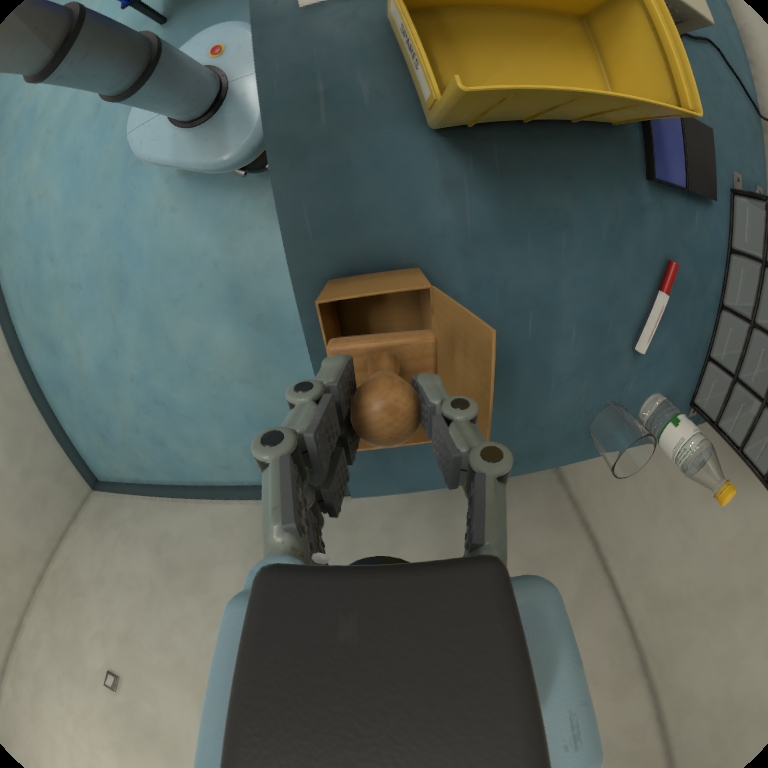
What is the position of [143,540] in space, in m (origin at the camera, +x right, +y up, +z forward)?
(-1.315, -0.856, 1.235)

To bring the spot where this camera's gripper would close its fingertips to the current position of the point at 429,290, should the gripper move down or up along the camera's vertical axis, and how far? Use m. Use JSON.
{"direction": "up", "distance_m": 0.080}

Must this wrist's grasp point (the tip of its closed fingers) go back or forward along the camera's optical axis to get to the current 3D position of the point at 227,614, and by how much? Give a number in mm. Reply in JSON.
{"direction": "back", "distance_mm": 102}

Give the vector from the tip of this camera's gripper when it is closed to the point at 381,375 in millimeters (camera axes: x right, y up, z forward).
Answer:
(-2, 12, -7)

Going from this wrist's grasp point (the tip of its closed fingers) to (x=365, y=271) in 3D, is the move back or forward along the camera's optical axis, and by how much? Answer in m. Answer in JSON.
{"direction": "forward", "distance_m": 0.152}

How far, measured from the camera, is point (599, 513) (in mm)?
988

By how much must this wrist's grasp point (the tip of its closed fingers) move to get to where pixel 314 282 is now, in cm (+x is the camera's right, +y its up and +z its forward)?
(-7.0, 11.0, 15.6)

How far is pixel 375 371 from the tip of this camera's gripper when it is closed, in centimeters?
2.2

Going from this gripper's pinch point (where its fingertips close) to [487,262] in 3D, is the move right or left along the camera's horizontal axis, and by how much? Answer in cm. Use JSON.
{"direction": "right", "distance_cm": 10.4}

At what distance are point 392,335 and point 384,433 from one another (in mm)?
69

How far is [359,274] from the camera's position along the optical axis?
0.299 meters

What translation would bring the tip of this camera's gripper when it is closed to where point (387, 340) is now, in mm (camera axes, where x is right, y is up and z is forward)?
(1, 32, 27)

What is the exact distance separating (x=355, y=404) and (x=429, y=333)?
0.224ft

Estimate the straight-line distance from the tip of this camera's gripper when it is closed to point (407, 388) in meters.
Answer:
0.017

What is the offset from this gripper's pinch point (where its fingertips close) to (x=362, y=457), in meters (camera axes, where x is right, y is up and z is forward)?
(-0.030, -0.092, 0.278)

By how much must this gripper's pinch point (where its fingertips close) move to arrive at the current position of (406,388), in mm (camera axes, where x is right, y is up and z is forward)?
(9, 7, -13)

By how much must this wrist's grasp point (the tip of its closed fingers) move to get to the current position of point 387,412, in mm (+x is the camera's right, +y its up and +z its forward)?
(1, -3, -20)

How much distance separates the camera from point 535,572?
0.971 m

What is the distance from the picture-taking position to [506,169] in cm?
24.3
